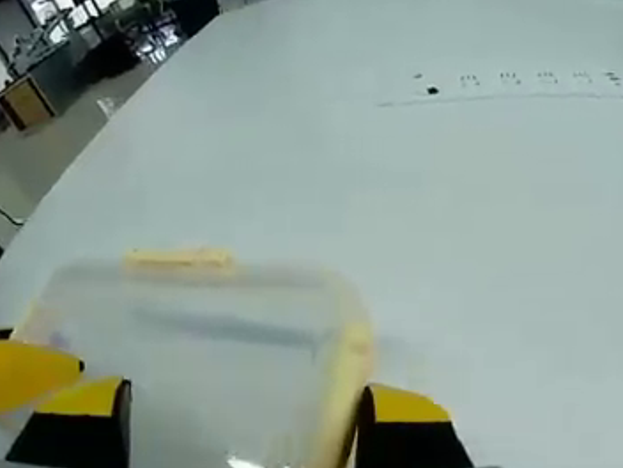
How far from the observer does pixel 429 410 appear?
0.317 ft

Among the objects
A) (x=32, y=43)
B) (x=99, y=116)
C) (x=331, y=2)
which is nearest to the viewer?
(x=331, y=2)

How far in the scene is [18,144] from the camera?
334.0 centimetres

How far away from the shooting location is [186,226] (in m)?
0.292

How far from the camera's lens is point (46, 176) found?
7.624ft

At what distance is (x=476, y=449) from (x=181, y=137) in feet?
1.326

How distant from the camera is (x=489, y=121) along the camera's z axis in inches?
10.61

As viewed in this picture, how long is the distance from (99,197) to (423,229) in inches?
13.45

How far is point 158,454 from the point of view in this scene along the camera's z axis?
15.1cm

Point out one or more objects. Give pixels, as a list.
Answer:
- yellow latch (338, 376)

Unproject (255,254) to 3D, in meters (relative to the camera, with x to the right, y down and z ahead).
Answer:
(-0.038, 0.014, 0.251)

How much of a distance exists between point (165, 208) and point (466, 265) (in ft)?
0.827

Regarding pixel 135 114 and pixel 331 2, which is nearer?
pixel 135 114

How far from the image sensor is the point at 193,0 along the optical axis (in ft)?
10.283

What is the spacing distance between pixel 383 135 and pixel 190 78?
38.0 cm

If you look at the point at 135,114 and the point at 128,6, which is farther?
the point at 128,6

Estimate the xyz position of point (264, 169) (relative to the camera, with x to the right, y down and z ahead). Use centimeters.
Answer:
(-3.9, -5.4, 31.1)

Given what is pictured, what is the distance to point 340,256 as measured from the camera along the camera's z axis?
231 mm
